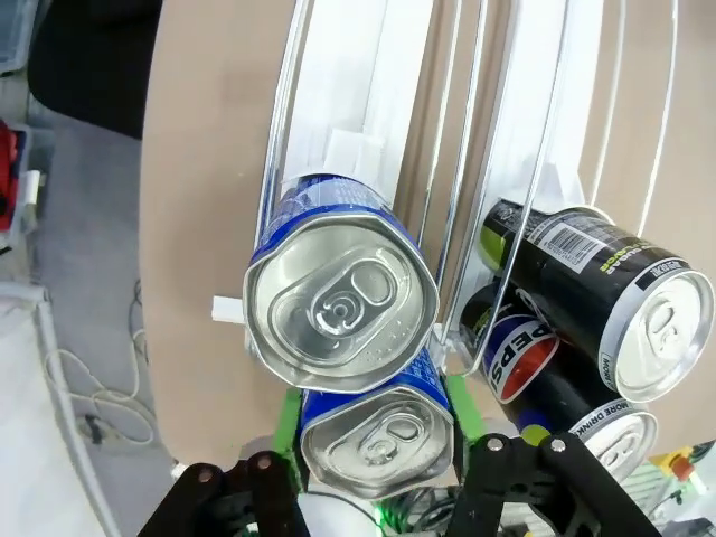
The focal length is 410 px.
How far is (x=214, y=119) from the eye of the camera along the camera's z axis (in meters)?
0.212

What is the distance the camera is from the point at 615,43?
0.680 feet

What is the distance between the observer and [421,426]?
0.117 m

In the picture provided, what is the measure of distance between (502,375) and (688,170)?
0.243 m

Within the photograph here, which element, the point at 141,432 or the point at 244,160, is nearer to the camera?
the point at 244,160

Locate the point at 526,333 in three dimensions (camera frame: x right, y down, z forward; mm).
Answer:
(83, 29, 189)

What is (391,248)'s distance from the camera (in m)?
0.104

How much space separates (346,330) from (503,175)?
6.73 inches

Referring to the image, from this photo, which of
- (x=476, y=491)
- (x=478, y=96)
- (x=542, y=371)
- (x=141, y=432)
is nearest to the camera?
(x=476, y=491)

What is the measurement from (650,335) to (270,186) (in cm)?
20.0

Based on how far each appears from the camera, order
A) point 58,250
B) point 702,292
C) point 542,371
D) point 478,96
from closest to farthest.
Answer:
1. point 702,292
2. point 542,371
3. point 478,96
4. point 58,250

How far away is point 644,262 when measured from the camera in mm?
117

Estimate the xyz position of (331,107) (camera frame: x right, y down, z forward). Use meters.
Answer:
(-0.015, -0.092, 0.210)

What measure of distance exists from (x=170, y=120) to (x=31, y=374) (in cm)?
151.4

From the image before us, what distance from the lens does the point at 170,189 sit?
0.225 m

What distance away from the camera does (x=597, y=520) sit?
0.222 ft

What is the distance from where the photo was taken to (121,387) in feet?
4.237

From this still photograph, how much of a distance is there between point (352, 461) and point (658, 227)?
0.293 m

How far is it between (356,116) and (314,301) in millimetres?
144

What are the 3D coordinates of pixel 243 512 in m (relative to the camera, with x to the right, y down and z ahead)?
(-0.032, 0.065, 0.095)

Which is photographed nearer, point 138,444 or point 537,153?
point 537,153

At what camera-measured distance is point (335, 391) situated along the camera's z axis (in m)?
0.107

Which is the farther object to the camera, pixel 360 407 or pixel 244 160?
pixel 244 160
